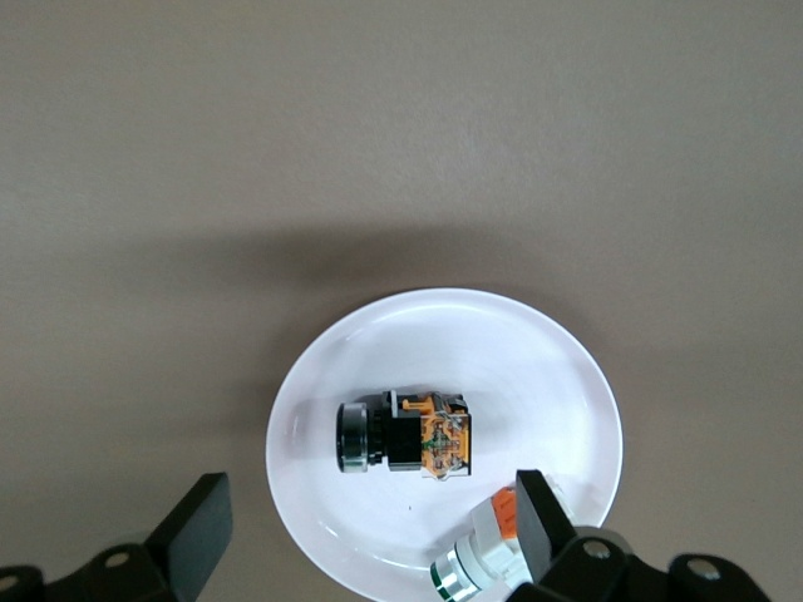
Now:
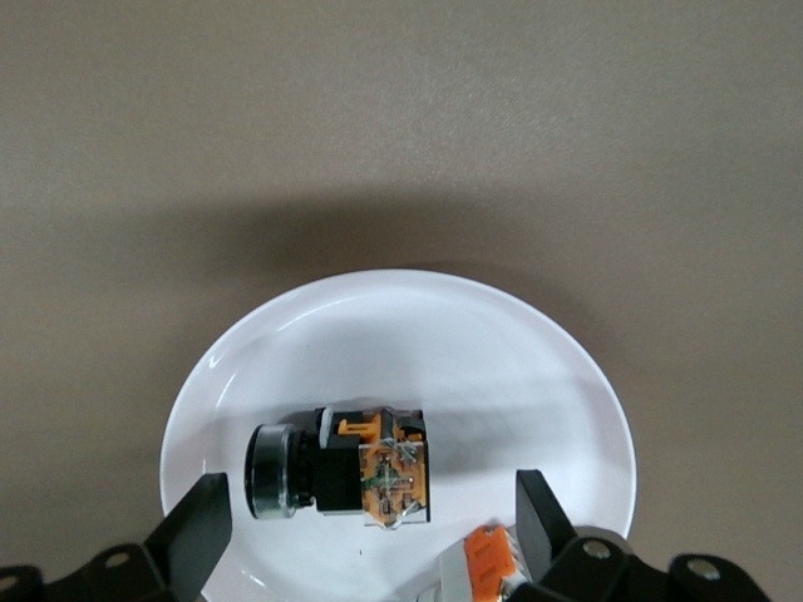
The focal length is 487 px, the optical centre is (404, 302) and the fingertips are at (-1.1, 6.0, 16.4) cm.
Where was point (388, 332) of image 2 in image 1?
[438, 335]
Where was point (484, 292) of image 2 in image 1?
[511, 305]
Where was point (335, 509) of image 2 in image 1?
[402, 463]
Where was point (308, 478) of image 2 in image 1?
[382, 440]
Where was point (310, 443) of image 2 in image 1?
[384, 414]
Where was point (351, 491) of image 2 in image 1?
[415, 449]
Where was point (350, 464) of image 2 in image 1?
[414, 429]
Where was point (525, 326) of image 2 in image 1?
[540, 331]
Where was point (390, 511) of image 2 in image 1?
[442, 466]
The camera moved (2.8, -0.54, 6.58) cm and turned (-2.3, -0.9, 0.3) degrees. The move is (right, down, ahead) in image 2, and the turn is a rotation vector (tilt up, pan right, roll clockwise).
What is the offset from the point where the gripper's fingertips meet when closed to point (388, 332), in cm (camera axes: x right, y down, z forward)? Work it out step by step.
Same point in image 1: (438, 335)
Lens distortion: small
Corrected for the turn = (438, 335) rotated by (2.3, 0.9, -0.3) degrees = (446, 315)
Parallax in x = 446 − 388 = 58 px
Pixels from centre = 446 − 404 = 42 px
Depth = (focal length × move right − pixels from centre × move ahead) ÷ parallax = (487 × 2.8 − 42 × 6.58) ÷ 58 = (1363.6 − 276.36) ÷ 58 = 1087.24 ÷ 58 = 18.7 cm
Right of the camera = (x − centre x) × depth ÷ focal length = (388 − 404) × 18.7 ÷ 487 = -0.6 cm
Down from the camera = (y − centre y) × depth ÷ focal length = (332 − 302) × 18.7 ÷ 487 = 1.2 cm
Offset = (right, down, depth) − fingertips = (-0.6, 1.2, 18.7) − (-1.1, 6.0, 16.4) = (0.5, -4.8, 2.3) cm
Between the fingers? no
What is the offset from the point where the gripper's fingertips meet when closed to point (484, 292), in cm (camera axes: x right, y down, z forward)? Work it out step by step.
Same point in image 1: (511, 305)
Lens distortion: small
Corrected for the turn = (511, 305) rotated by (2.3, 0.9, -0.3) degrees = (519, 285)
Parallax in x = 519 − 484 = 35 px
Pixels from centre = 519 − 404 = 115 px
Depth = (focal length × move right − pixels from centre × move ahead) ÷ parallax = (487 × 2.8 − 115 × 6.58) ÷ 35 = (1363.6 − 756.7) ÷ 35 = 606.9 ÷ 35 = 17.3 cm
Right of the camera = (x − centre x) × depth ÷ focal length = (484 − 404) × 17.3 ÷ 487 = 2.8 cm
Down from the camera = (y − centre y) × depth ÷ focal length = (292 − 302) × 17.3 ÷ 487 = -0.4 cm
Offset = (right, down, depth) − fingertips = (2.8, -0.4, 17.3) − (-1.1, 6.0, 16.4) = (3.9, -6.4, 0.9) cm
Between the fingers? no
